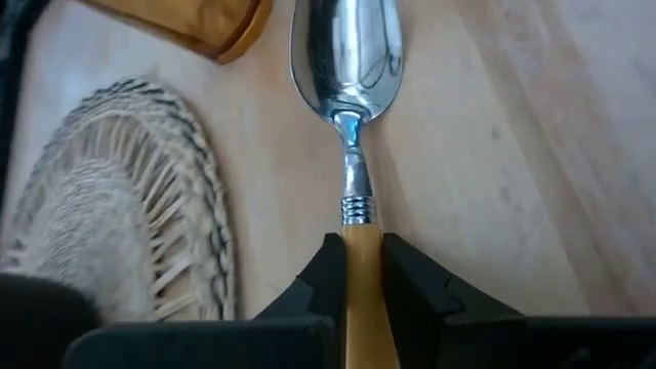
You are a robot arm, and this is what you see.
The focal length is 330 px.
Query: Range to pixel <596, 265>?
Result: 3.1 in
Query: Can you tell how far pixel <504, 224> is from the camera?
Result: 3.6 in
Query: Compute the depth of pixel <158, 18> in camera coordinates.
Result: 5.9 in
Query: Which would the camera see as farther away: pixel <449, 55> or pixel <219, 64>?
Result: pixel <219, 64>
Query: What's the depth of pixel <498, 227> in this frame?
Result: 3.6 in
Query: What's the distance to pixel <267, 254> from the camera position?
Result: 5.5 in
